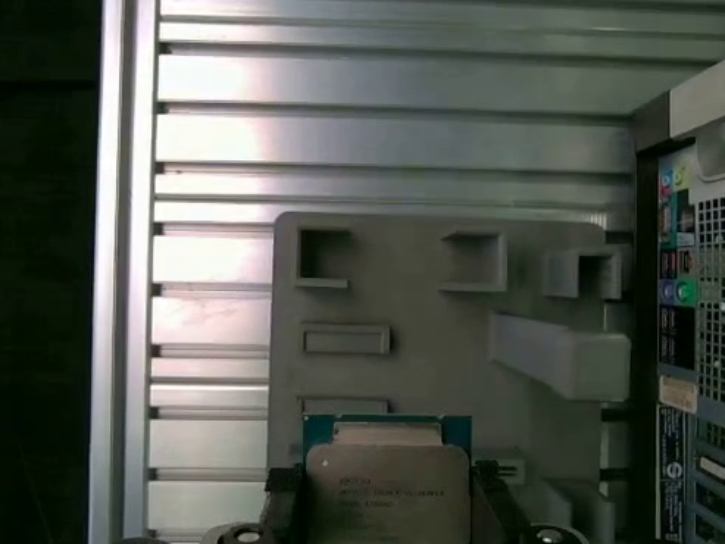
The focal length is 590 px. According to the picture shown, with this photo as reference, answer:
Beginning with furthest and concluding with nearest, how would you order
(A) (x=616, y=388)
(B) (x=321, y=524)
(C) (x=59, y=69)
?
(C) (x=59, y=69) > (A) (x=616, y=388) > (B) (x=321, y=524)

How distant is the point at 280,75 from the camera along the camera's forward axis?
15.08 inches

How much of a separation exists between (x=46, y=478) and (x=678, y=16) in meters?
1.322

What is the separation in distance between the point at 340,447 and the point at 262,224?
9.88 inches

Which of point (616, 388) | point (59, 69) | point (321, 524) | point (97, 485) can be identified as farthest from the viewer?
point (59, 69)

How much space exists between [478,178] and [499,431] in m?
0.167

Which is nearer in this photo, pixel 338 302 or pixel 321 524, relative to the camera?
pixel 321 524

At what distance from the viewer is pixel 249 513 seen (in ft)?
1.242

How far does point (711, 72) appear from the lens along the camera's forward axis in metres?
0.302

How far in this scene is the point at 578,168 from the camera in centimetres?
39.4

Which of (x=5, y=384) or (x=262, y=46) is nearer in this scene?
(x=262, y=46)

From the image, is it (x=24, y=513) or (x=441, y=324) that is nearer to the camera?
(x=441, y=324)

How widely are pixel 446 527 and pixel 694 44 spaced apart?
0.391 meters

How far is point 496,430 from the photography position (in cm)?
38.3

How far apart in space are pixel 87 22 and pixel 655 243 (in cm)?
120.8

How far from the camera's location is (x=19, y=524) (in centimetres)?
118.8

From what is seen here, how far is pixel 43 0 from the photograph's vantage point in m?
1.170

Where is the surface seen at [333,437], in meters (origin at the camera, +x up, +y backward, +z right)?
(-0.044, -0.156, -0.008)

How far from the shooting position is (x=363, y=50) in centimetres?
38.7

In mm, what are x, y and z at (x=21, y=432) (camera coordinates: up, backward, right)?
(-333, -1189, -705)

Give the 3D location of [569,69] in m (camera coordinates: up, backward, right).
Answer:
(0.137, -0.394, 0.140)

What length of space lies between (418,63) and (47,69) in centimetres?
107.7

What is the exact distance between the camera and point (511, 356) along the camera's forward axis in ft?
1.133
